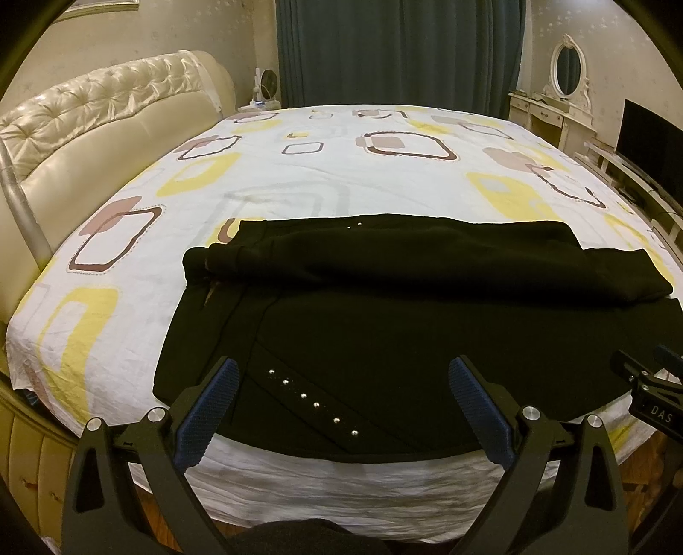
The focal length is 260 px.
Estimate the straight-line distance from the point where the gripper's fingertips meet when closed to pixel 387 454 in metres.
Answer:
0.086

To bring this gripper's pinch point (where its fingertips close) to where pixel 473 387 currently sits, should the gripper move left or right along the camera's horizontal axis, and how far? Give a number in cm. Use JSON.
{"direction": "right", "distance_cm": 4.8}

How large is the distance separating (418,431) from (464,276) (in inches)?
5.99

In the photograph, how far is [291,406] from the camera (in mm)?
175

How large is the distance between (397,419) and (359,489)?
0.058 meters

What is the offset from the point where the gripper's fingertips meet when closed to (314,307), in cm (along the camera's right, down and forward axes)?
(-2.7, -1.4, 10.8)

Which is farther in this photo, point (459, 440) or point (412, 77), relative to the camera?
point (412, 77)

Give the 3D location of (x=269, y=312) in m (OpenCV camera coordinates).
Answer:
(-0.069, 0.026, 0.236)

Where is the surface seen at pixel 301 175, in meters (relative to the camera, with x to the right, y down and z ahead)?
(-0.086, -0.221, 0.491)

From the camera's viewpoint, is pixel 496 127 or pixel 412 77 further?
pixel 412 77

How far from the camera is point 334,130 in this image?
30.24 inches

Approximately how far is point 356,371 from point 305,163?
495mm

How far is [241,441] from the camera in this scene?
0.155m

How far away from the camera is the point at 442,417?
0.163 meters

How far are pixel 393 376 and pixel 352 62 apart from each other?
3.094 metres

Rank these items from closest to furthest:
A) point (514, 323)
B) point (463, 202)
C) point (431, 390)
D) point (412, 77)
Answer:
point (431, 390) < point (514, 323) < point (463, 202) < point (412, 77)

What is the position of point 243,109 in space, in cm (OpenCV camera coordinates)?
(-71.6, -124.4, 145.0)

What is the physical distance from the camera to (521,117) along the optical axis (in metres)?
1.924

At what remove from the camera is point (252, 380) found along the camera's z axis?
190 mm

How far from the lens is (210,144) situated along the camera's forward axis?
2.682 ft

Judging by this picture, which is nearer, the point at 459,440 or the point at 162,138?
the point at 459,440

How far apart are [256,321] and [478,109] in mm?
3333

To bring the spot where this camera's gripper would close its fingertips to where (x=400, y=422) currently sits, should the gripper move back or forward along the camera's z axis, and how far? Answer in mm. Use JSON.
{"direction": "forward", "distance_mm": 33}

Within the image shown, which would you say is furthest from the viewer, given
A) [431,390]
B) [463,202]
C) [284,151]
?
[284,151]

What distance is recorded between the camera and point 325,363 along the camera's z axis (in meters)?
0.200

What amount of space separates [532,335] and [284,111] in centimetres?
160.5

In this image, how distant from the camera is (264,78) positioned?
1908 mm
